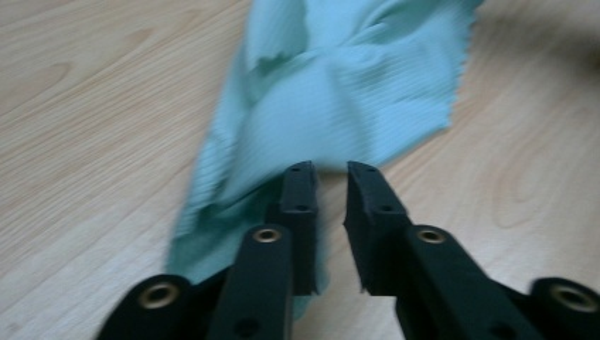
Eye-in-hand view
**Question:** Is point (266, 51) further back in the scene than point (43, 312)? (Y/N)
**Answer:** Y

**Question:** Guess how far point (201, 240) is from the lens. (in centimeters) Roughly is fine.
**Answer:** ~12 centimetres

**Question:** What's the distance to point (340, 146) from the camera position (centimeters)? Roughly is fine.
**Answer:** ~15 centimetres

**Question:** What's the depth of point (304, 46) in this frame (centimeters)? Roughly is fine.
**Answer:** ~19 centimetres

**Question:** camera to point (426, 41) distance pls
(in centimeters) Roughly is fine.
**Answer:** ~21 centimetres

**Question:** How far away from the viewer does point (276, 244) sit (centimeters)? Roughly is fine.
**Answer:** ~7 centimetres

